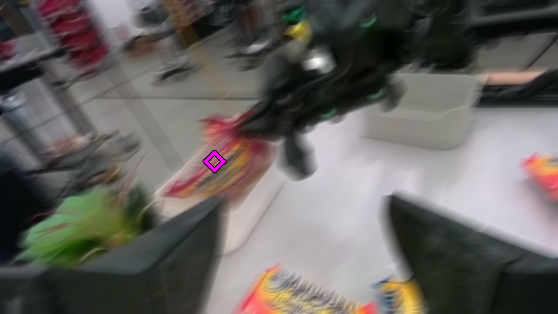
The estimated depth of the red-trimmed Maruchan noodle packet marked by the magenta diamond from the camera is 43.4 cm.
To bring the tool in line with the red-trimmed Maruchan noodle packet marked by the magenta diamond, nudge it left.
